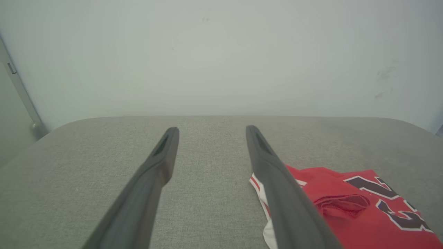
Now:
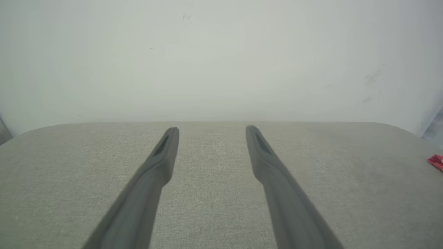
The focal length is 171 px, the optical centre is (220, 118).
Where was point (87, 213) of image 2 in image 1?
hidden
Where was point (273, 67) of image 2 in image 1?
[286, 64]
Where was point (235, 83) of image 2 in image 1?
[249, 80]
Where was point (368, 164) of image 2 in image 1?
[375, 153]
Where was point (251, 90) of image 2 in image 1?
[264, 86]
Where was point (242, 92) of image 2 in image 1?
[256, 89]
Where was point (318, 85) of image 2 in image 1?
[330, 81]
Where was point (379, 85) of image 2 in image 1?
[392, 81]
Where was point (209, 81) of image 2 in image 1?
[225, 79]
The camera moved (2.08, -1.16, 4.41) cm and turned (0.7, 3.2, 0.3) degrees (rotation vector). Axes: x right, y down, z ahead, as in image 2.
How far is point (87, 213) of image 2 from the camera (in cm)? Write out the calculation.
Match in image 1: hidden, so can't triangulate
Depth by eye ≈ 20.7 cm
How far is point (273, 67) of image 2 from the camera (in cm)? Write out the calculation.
Match in image 1: (286, 64)
Lens distortion: small
Without the rotation = (286, 64) rotated by (-0.7, -3.2, -0.3) degrees = (275, 67)
Parallax in x = 275 - 273 = 2 px, too small to triangulate
Depth by eye ≈ 59.0 cm
